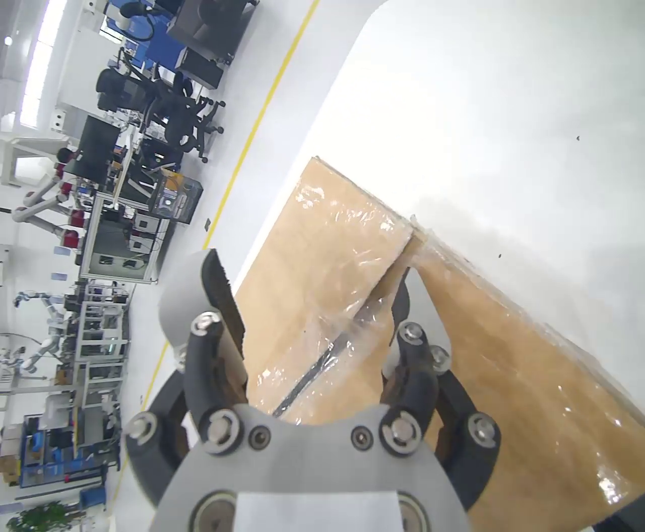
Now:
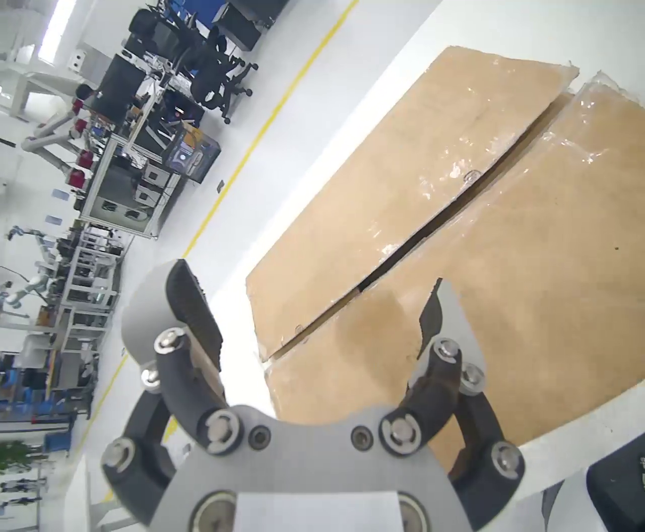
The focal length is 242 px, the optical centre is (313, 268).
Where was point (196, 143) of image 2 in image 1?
[178, 186]
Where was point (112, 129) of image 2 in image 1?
[96, 187]
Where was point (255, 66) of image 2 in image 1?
[222, 104]
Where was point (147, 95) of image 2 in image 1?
[125, 149]
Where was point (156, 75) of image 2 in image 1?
[132, 127]
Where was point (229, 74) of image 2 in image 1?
[199, 114]
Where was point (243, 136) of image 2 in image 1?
[221, 173]
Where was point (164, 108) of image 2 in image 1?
[142, 158]
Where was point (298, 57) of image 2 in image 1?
[259, 89]
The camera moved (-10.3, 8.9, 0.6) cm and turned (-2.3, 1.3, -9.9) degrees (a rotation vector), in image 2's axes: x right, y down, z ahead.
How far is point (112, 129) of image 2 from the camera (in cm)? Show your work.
In image 1: (96, 187)
Lens distortion: too large to triangulate
Estimated depth ≈ 244.8 cm
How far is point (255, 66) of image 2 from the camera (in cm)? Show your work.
In image 1: (222, 104)
Lens distortion: too large to triangulate
Estimated depth ≈ 247.3 cm
